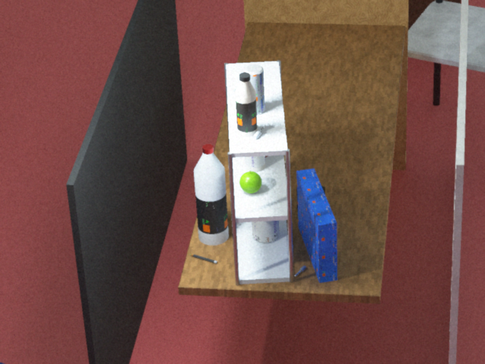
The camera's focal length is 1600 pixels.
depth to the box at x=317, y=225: 4.4 m
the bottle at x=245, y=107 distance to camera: 4.2 m
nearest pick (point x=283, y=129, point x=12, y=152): Point x=283, y=129
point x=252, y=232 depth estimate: 4.6 m
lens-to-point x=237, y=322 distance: 5.3 m
